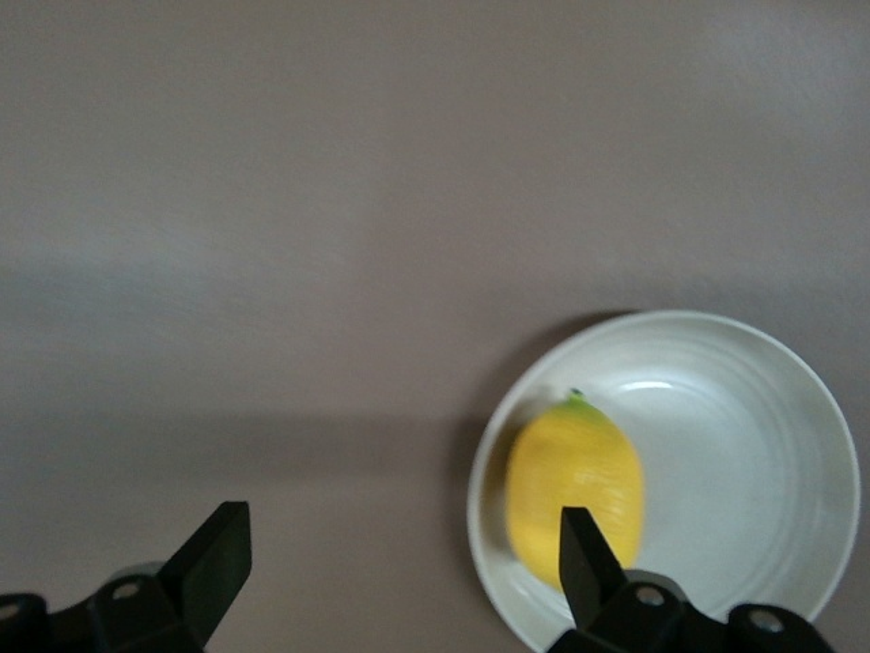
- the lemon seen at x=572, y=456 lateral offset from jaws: 6.8 centimetres to the right
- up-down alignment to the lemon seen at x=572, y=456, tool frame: 0.3 centimetres up
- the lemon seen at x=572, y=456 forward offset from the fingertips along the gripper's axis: 6.3 centimetres
